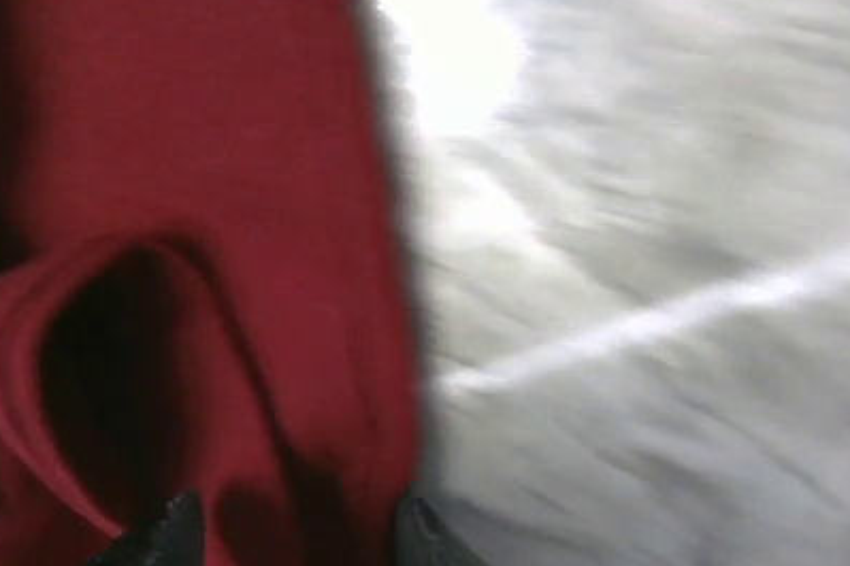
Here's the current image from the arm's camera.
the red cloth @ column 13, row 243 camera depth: 16.1 centimetres.
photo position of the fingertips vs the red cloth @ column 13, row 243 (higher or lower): Lower.
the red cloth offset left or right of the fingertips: 5.5 centimetres to the left.
